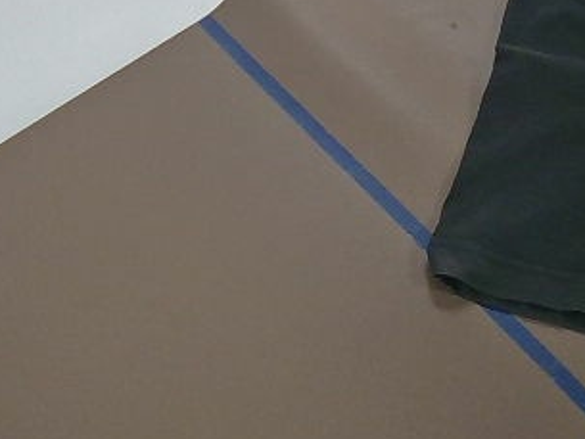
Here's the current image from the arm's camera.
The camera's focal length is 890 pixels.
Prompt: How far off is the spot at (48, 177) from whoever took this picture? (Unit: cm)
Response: 54.4 cm

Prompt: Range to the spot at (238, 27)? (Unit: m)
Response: 0.590 m

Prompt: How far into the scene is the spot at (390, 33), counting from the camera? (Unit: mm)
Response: 581 mm

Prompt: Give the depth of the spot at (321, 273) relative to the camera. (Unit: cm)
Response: 50.2 cm

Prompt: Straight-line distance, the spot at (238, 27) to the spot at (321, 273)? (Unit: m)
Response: 0.188 m

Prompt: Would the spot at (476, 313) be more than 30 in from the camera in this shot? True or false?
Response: false

